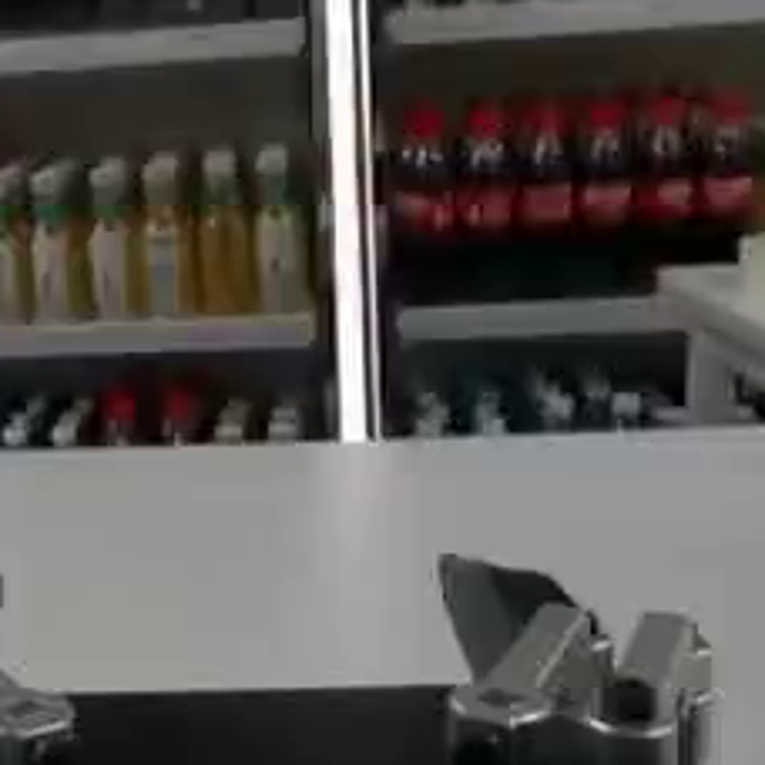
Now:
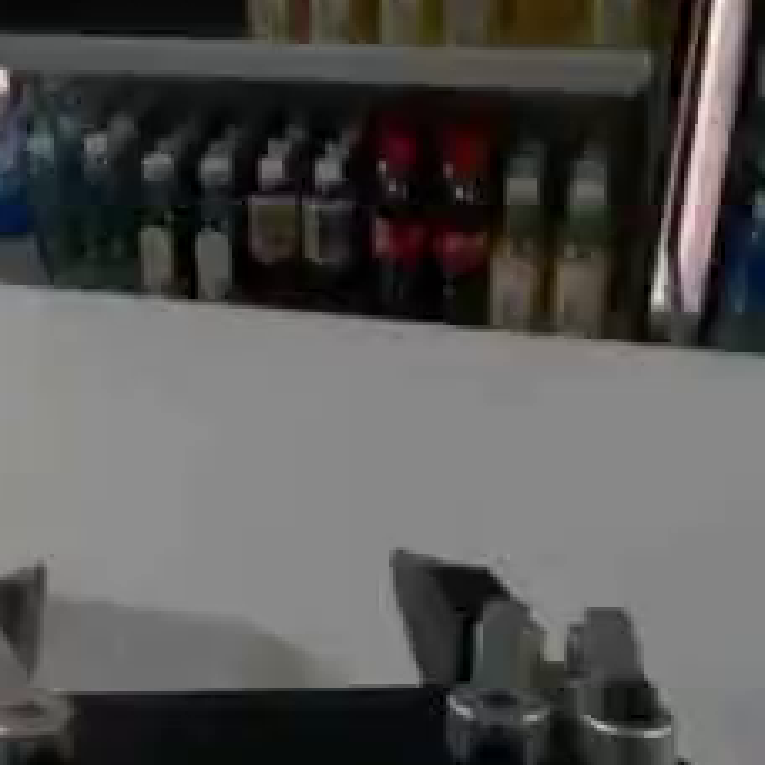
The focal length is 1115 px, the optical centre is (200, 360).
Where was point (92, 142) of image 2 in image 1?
out of view
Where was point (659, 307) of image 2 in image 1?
hidden
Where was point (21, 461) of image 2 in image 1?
out of view
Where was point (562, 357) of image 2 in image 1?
[200, 454]
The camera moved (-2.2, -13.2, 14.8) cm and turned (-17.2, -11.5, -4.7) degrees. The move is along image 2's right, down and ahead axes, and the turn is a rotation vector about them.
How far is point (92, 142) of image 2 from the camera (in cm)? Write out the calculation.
Same point in image 1: out of view, so can't triangulate
Depth by eye ~ 137.5 cm
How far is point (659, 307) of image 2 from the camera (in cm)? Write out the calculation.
Same point in image 1: hidden, so can't triangulate
Depth by eye ~ 109.3 cm
